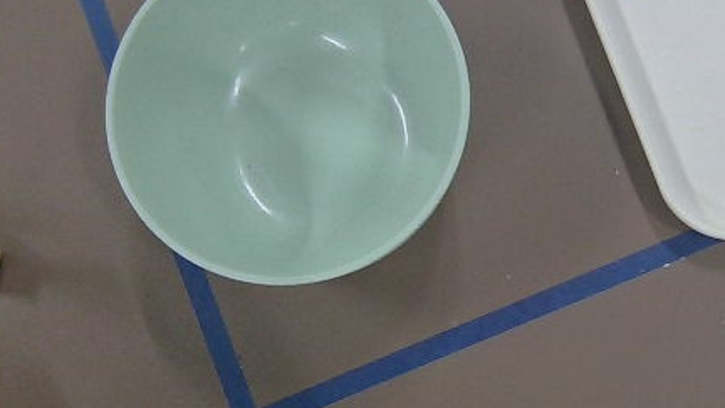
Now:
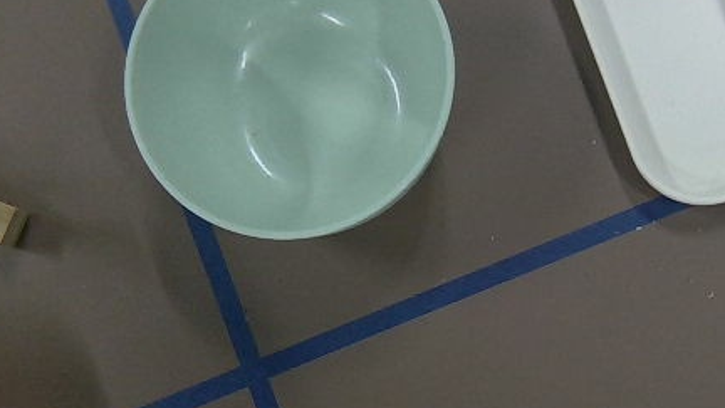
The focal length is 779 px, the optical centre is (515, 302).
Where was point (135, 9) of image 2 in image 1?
[118, 30]
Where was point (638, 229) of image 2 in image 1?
[665, 266]
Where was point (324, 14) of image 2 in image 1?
[325, 36]
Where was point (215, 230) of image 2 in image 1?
[205, 273]
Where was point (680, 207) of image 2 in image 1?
[711, 242]
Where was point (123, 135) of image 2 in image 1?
[105, 167]
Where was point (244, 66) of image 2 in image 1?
[237, 92]
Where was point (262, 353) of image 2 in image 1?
[258, 405]
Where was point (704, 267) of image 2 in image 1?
out of view
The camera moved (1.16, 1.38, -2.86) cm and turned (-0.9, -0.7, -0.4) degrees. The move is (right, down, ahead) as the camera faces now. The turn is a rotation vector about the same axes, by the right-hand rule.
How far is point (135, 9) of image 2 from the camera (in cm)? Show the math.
Match in image 1: (118, 30)
Lens distortion: small
Without the rotation = (118, 30) rotated by (0.9, 0.7, 0.4) degrees = (130, 15)
Disparity in y = 15 - 9 = 6 px, too small to triangulate
Estimated depth ≈ 37.6 cm
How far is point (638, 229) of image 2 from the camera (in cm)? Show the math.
Match in image 1: (665, 266)
Lens distortion: small
Without the rotation = (665, 266) rotated by (0.9, 0.7, 0.4) degrees = (675, 255)
Disparity in x = 675 - 638 = 37 px
Pixels from centre = 675 - 515 = 160 px
Depth = (focal length · move right - pixels from centre · move ahead) / disparity = (779 · 1.16 - 160 · (-2.86)) / 37 = (903.64 - (-457.6)) / 37 = 1361.24 / 37 = 36.8 cm
